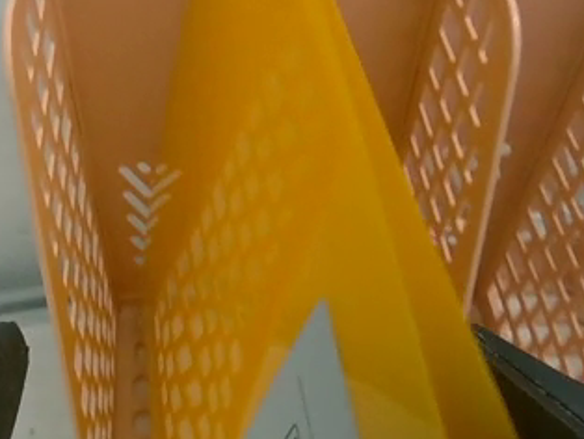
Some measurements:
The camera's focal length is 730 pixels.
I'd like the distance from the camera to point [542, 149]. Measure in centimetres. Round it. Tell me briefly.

The depth of point [542, 149] is 38 centimetres.

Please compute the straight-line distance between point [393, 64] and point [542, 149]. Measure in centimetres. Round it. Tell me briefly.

The actual distance between point [393, 64] and point [542, 149] is close to 11 centimetres.

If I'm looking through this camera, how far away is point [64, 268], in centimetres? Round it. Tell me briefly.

The distance between the lens and point [64, 268] is 27 centimetres.

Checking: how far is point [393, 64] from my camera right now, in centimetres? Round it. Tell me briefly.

The distance from the camera to point [393, 64] is 31 centimetres.

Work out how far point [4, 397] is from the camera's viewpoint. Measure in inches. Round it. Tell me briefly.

From where the picture was taken, point [4, 397] is about 5 inches away.

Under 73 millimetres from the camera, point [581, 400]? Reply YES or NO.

NO

